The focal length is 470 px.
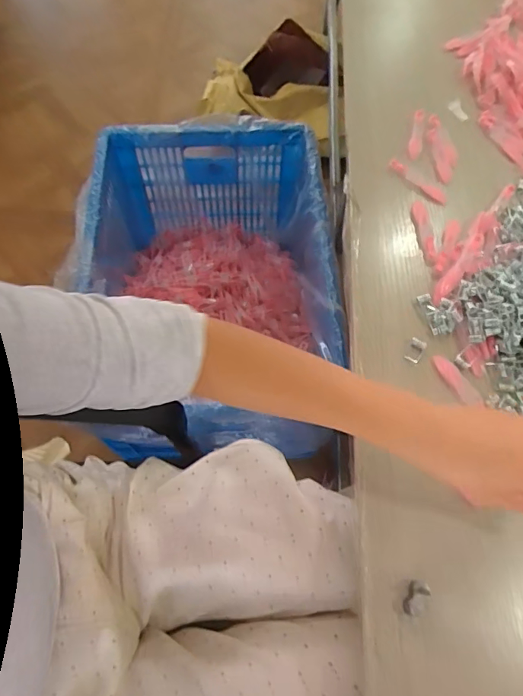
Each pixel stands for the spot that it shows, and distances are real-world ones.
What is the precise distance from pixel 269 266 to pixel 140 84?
1.00 m

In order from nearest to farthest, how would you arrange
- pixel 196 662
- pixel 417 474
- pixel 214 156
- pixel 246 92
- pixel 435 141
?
pixel 417 474 < pixel 196 662 < pixel 435 141 < pixel 214 156 < pixel 246 92

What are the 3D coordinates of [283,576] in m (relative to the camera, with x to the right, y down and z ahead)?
(0.019, 0.197, 0.407)

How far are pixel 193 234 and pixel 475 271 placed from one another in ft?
3.06

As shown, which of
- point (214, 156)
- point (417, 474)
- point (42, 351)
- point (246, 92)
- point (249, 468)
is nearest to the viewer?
point (42, 351)

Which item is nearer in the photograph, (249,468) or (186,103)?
(249,468)

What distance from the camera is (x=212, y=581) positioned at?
435mm

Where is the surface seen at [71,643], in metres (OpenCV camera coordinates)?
(-0.163, 0.254, 0.405)

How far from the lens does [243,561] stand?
16.38 inches

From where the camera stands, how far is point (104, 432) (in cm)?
80.2

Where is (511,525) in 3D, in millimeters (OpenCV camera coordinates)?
(195, 139, 367)

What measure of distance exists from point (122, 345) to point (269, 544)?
223 mm

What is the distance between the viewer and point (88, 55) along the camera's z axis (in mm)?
1580

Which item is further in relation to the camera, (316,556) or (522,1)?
(522,1)

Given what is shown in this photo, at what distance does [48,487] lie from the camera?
504 millimetres

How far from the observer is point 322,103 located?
1.54 metres

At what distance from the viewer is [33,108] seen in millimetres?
1625

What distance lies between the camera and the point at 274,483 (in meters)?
0.46

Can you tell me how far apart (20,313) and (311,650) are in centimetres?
34.0

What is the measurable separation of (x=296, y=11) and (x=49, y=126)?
113.5cm

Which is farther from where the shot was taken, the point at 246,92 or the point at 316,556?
the point at 246,92

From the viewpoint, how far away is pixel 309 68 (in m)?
1.55

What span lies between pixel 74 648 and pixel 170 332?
0.29 meters
